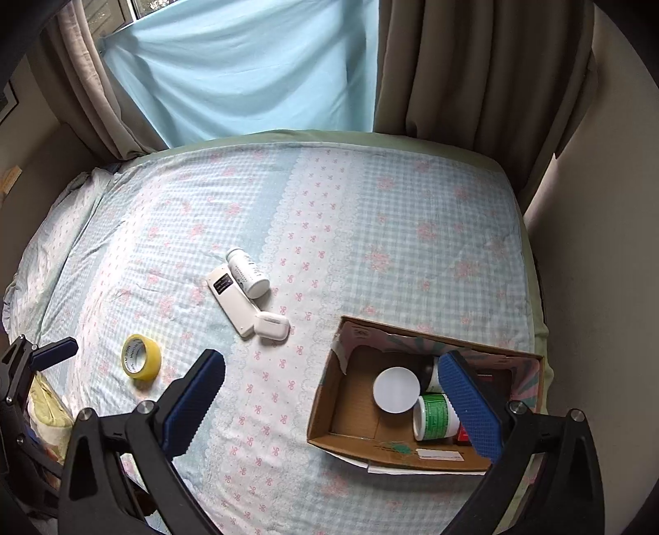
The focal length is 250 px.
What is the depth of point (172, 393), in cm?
7.4
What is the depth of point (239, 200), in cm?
57.6
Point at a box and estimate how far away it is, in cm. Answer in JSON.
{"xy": [349, 426], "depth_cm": 34.4}
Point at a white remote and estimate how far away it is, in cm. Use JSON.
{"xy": [239, 309], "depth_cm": 44.2}
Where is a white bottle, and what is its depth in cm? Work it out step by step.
Location: (255, 283)
Edges: (235, 279), (256, 264)
Apparent size = √((256 − 235)² + (279 − 264)²) = 26 px
True size ≈ 4.8 cm
Distance from the camera = focal length × true size / apparent size = 250 × 4.8 / 26 = 46.2 cm
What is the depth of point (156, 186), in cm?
66.6
